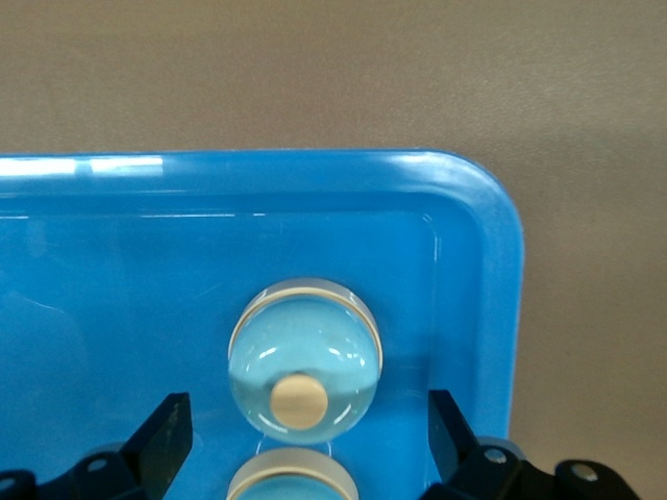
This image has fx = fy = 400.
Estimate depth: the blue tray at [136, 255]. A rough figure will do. 17 centimetres
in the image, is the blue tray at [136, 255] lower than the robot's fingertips no
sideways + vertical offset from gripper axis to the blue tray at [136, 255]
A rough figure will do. left by 7 centimetres, up by 6 centimetres
